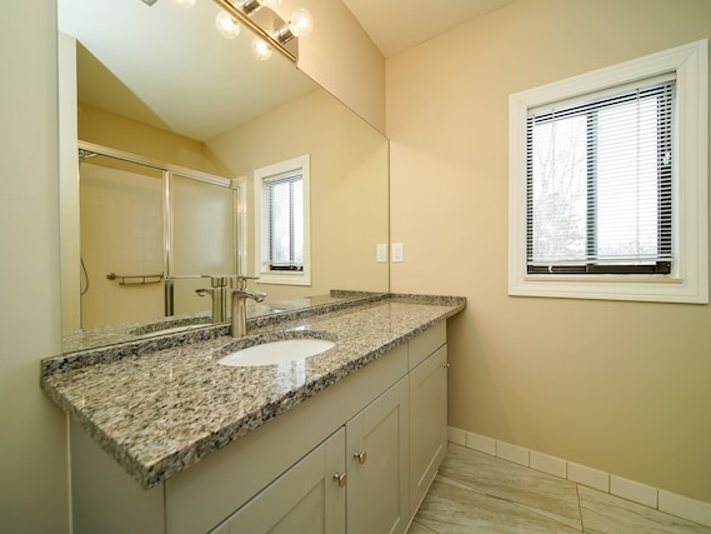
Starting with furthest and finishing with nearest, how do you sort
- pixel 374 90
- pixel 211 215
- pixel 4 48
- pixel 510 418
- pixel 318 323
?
pixel 374 90 > pixel 510 418 > pixel 318 323 > pixel 211 215 > pixel 4 48

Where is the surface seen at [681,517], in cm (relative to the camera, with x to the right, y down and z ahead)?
(141, 108, 122)

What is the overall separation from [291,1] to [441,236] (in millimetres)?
1410

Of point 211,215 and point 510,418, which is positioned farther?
point 510,418

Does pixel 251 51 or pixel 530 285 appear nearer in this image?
pixel 251 51

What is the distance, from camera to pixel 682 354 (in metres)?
1.22

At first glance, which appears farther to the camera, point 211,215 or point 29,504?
point 211,215

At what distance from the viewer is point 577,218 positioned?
4.75ft

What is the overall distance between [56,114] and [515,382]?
2088 mm

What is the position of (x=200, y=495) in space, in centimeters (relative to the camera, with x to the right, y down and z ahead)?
(-25, 37, 47)

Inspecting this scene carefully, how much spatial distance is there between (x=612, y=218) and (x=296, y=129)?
1595 millimetres

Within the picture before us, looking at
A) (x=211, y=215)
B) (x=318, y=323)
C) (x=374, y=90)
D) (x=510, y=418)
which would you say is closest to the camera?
(x=211, y=215)

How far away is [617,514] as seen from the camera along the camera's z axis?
124cm

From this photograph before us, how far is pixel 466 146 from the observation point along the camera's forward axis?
171 centimetres

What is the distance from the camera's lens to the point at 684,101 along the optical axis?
1191 millimetres

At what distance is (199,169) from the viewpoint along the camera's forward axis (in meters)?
1.04

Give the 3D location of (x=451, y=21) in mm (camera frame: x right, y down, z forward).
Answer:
(568, -1438, 1695)

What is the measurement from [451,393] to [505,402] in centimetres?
30

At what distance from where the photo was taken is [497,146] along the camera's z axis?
1.61 m

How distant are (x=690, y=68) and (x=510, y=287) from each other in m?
1.15

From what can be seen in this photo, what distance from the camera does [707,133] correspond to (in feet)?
3.77

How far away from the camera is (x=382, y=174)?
6.59 feet

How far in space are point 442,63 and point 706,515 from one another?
2545 millimetres
